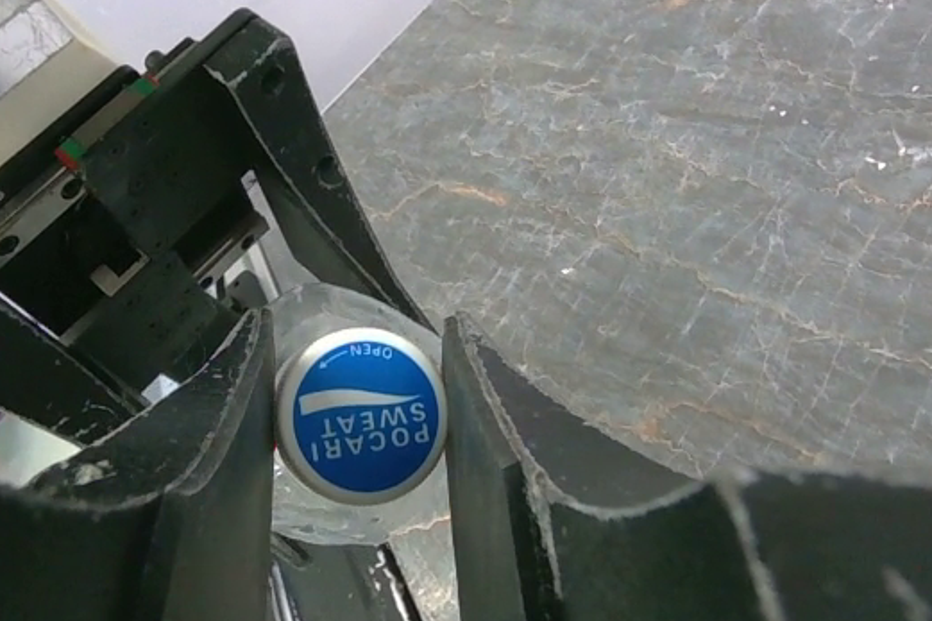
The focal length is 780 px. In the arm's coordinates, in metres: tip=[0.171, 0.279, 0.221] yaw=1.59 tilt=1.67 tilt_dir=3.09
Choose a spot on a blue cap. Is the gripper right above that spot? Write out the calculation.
Blue cap: pixel (358, 387)
Where the gripper would land: (365, 325)
Offset right in the picture: about 0.006 m
Offset up in the picture: about -0.021 m
Picture right, in the arm's axes = (cos(yaw), sin(yaw)) = (cos(1.59), sin(1.59)) = (-0.019, 1.000)
Picture up, in the arm's axes = (-sin(yaw), cos(yaw)) = (-1.000, -0.019)
Move = offset right * picture right + offset up * picture up = 0.006 * (-0.019, 1.000) + (-0.021) * (-1.000, -0.019) = (0.021, 0.006) m
Goal = tip + move = (0.171, 0.279) + (0.021, 0.006) = (0.192, 0.285) m
Length of the move = sqrt(0.021^2 + 0.006^2) = 0.022 m
Lined up (within 0.02 m)? 0.022 >= 0.02, so no
